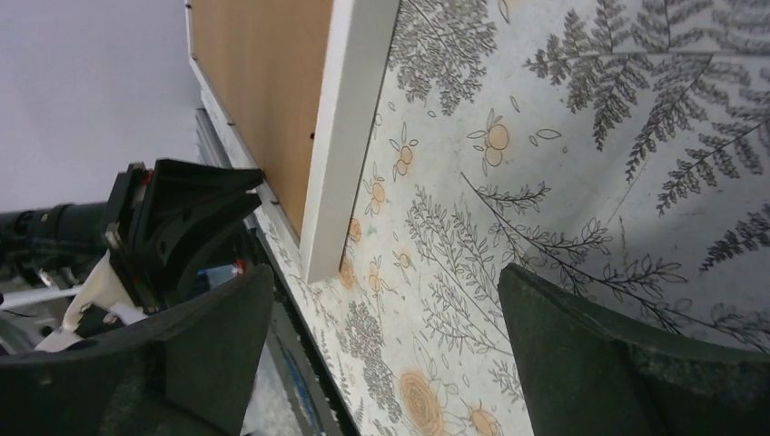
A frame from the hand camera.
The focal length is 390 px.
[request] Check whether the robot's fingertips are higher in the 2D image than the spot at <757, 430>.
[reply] Yes.
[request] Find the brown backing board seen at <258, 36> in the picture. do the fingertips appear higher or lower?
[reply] Lower.
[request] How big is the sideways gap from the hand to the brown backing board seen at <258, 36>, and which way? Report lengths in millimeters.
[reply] Left: 106 millimeters.
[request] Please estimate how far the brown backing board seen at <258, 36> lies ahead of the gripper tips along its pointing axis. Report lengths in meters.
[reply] ~0.238 meters.
